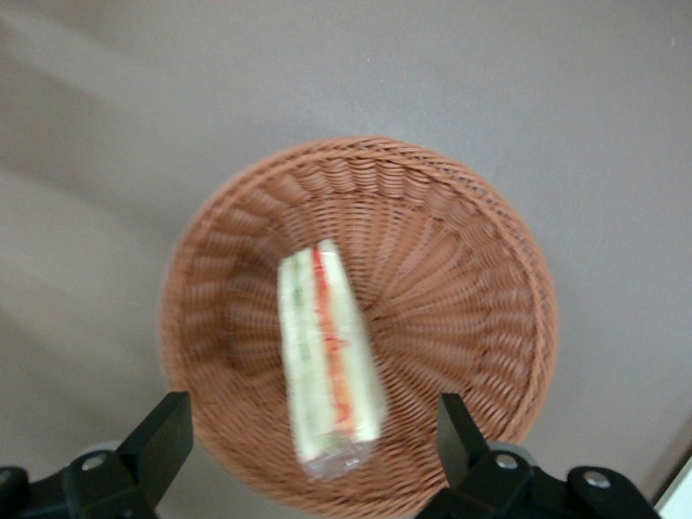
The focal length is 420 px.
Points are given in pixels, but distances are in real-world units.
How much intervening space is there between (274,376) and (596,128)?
13.14 inches

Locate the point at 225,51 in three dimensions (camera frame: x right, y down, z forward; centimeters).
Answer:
(-9.9, -17.2, 33.4)

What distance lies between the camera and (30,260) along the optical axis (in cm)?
36.6

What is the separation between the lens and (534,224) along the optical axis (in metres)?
0.346

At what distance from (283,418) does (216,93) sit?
0.915 feet

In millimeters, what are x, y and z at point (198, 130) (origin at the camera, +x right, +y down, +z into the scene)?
(-124, -111, 344)

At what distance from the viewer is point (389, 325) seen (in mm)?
348

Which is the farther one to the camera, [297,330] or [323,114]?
[323,114]

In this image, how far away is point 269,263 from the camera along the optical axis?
0.347 m

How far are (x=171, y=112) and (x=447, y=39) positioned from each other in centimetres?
23.0

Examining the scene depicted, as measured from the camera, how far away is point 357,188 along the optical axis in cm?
33.1

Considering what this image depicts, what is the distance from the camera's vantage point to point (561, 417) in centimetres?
36.9

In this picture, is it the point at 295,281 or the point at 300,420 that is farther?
the point at 295,281

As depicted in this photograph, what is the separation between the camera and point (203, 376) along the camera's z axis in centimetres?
33.8

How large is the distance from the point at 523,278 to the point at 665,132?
0.174 metres

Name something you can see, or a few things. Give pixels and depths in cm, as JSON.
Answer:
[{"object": "round reddish-brown wicker basket", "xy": [466, 293], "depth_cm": 34.0}, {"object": "sandwich", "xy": [328, 355], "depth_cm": 26.9}]

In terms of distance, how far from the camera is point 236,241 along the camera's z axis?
0.329 m
